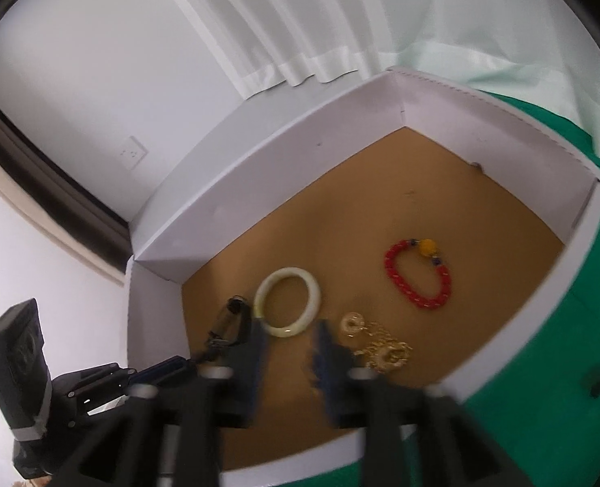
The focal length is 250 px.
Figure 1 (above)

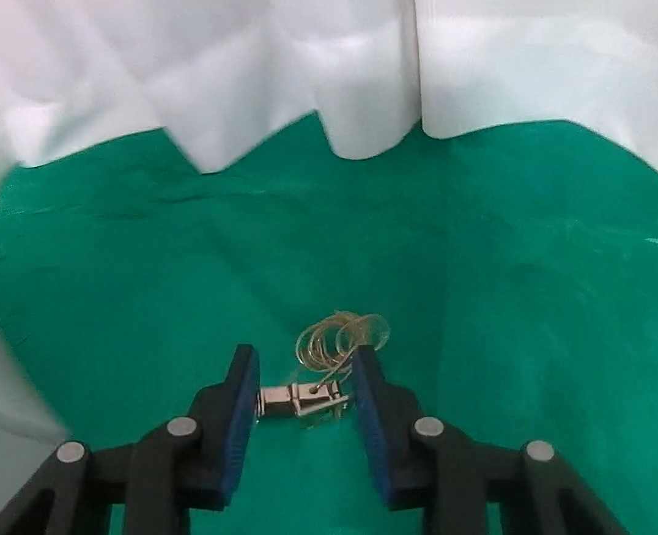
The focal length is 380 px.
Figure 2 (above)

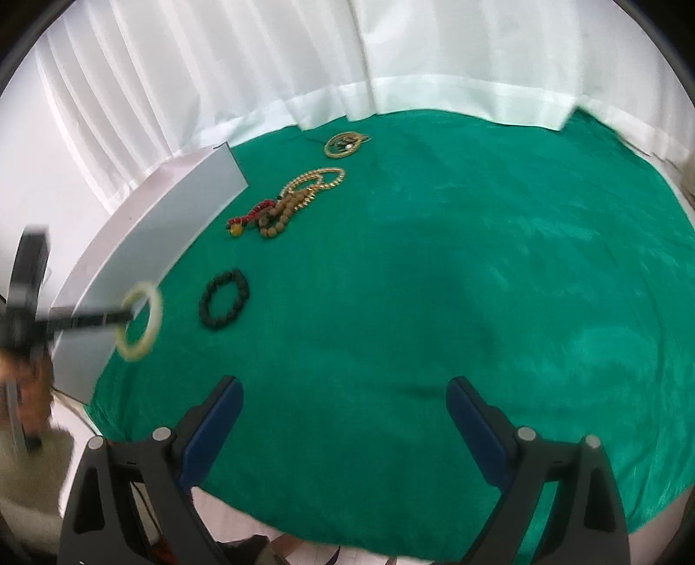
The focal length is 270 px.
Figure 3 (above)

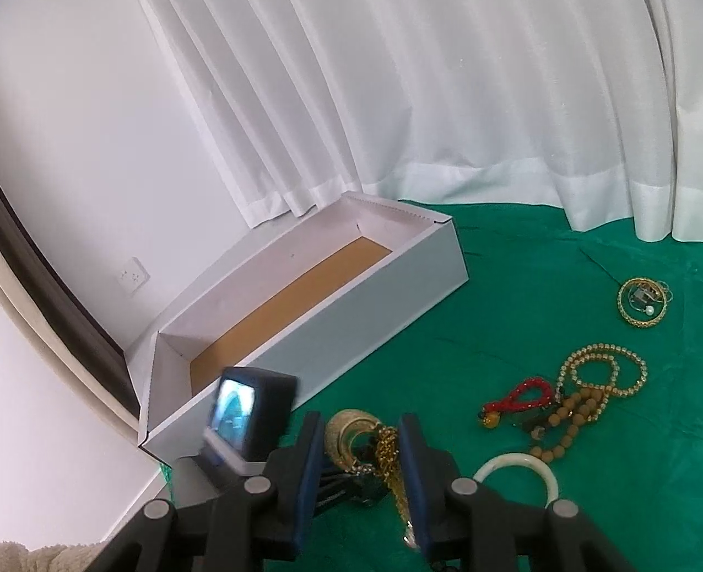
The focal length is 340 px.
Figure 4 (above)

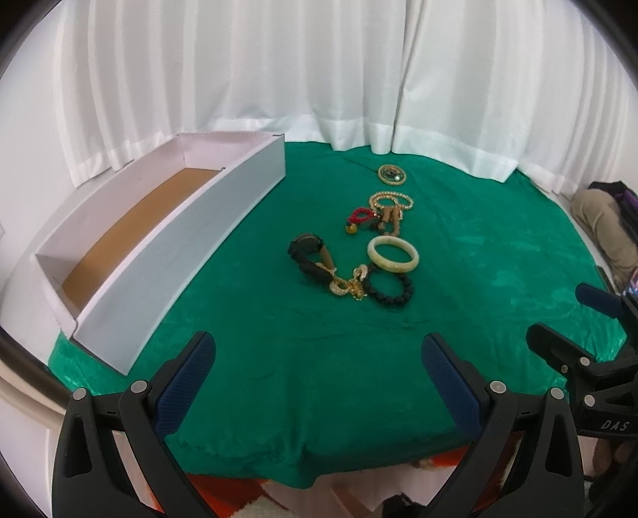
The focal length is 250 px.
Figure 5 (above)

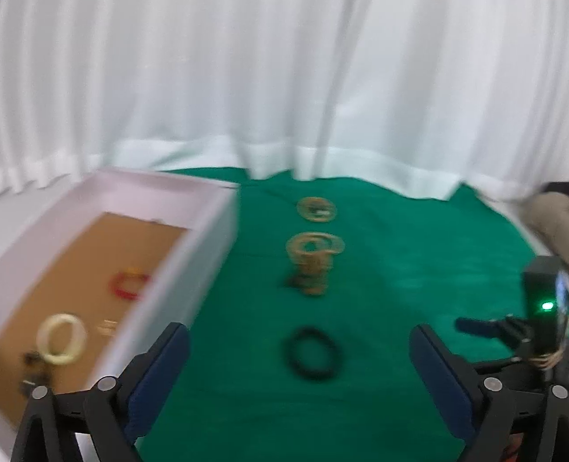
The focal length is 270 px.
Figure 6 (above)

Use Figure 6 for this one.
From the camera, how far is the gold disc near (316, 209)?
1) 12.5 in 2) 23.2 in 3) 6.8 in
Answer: 2)
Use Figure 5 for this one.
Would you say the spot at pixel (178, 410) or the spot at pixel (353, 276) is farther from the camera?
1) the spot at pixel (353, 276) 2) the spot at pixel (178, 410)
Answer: 1)
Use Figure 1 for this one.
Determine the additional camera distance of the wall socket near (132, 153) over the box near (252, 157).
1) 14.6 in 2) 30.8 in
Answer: 1)
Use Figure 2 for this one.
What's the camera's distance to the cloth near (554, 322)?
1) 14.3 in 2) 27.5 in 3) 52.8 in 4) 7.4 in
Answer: 4)
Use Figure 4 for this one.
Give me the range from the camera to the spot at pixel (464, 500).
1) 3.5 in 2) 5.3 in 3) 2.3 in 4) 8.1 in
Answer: 3)
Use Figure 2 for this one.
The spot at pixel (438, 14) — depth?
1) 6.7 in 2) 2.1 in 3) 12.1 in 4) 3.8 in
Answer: 1)
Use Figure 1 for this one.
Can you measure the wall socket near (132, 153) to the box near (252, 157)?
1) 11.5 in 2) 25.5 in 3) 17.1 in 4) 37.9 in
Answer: 2)
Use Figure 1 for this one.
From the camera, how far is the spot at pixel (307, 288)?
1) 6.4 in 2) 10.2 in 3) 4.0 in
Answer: 2)
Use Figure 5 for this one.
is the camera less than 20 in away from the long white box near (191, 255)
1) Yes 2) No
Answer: 1)
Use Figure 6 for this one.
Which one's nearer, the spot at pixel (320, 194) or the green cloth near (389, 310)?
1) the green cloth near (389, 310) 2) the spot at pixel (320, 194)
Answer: 1)
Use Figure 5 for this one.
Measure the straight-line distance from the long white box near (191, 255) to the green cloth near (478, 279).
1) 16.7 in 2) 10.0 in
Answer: 1)
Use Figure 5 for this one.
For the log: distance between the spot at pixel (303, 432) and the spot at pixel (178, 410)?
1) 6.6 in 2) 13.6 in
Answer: 1)
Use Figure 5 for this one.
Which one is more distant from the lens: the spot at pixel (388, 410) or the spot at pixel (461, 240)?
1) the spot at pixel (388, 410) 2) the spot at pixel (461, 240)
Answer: 2)
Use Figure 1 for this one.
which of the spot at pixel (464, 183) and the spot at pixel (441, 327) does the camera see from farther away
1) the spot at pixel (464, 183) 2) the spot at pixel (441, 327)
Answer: 1)
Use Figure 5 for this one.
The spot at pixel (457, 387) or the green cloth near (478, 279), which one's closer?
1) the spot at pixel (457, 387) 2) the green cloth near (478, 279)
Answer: 1)
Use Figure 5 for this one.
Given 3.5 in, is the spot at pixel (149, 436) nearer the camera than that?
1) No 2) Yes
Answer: 2)
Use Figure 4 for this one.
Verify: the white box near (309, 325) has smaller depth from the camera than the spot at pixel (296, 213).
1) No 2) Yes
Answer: 2)
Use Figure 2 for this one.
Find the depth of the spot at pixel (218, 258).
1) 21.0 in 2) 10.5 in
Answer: 2)
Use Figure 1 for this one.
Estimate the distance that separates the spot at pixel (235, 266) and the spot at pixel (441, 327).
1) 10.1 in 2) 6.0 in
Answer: 1)
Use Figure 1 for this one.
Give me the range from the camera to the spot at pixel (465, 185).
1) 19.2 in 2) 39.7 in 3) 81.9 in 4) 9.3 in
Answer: 4)
